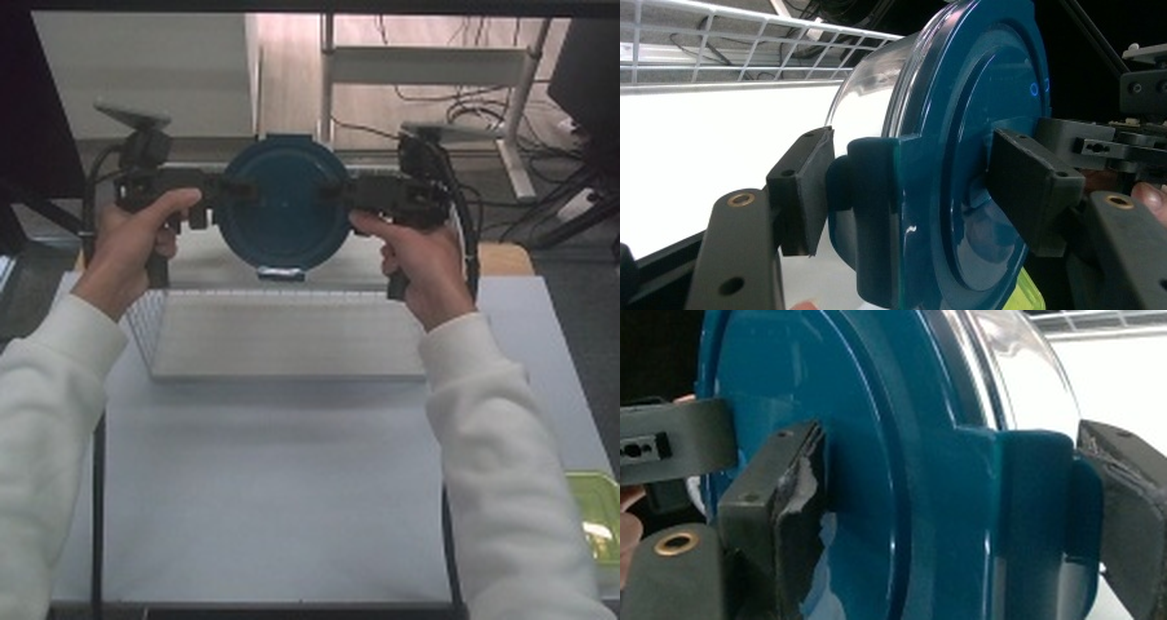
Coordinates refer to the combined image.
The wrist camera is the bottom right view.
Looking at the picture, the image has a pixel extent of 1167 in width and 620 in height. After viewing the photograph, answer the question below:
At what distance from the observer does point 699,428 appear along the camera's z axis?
147 mm

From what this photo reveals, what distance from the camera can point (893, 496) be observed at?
8.6 centimetres

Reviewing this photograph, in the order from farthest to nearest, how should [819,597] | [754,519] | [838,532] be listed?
1. [819,597]
2. [838,532]
3. [754,519]

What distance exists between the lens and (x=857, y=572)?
0.330ft

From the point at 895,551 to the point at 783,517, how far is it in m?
0.02

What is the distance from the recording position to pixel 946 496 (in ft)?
0.25

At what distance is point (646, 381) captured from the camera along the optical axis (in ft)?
3.51

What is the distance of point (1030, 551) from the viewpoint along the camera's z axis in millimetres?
71

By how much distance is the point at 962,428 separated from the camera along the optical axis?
72 mm

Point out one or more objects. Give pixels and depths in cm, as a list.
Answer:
- container (834, 386): 10.1 cm

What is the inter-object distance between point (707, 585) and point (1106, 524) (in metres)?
0.07

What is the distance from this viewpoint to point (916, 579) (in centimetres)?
8.7

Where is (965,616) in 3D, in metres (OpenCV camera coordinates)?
(0.012, 0.025, 0.076)

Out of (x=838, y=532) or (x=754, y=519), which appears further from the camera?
(x=838, y=532)

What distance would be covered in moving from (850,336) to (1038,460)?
0.05m

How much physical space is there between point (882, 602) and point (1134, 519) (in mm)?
49

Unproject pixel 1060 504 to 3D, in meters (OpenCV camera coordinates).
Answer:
(0.026, 0.006, 0.072)
